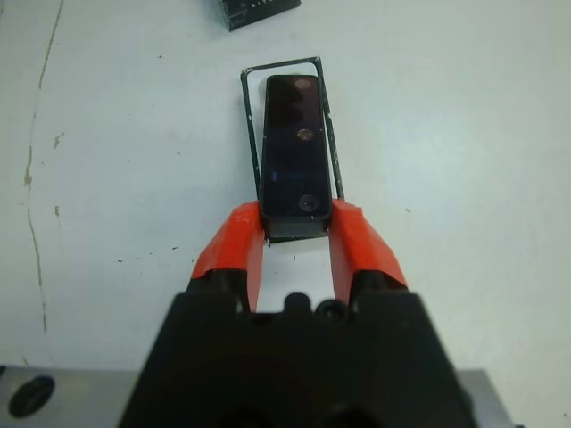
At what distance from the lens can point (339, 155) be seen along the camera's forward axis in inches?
6.77

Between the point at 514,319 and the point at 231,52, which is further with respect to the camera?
the point at 231,52

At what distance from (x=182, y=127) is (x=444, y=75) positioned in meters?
0.177

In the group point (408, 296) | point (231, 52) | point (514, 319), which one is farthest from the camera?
point (231, 52)

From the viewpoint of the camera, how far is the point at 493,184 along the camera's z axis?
166mm

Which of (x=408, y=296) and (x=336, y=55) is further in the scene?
(x=336, y=55)

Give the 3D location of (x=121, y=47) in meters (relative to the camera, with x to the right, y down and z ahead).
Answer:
(-0.122, -0.130, 0.186)

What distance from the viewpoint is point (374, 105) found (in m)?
0.174

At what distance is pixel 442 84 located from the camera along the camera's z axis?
6.82 inches

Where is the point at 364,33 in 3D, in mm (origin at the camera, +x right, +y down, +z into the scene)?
(48, -133, 179)

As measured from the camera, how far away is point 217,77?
18.0 centimetres

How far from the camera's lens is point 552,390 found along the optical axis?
0.507 feet

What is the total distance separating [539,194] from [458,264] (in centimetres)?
6.9

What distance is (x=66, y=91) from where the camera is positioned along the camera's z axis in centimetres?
18.4

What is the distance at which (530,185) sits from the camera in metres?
0.165

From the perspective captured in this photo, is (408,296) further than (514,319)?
No

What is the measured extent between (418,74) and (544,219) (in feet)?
0.400

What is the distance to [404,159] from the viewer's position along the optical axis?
6.69 inches

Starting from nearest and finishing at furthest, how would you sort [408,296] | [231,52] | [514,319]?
[408,296]
[514,319]
[231,52]

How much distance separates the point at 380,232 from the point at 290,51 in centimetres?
13.6

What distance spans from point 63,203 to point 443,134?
25.4 cm

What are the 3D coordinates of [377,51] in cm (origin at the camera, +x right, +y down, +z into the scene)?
(5.6, -12.0, 17.7)

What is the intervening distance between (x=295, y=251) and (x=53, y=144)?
18.3 centimetres
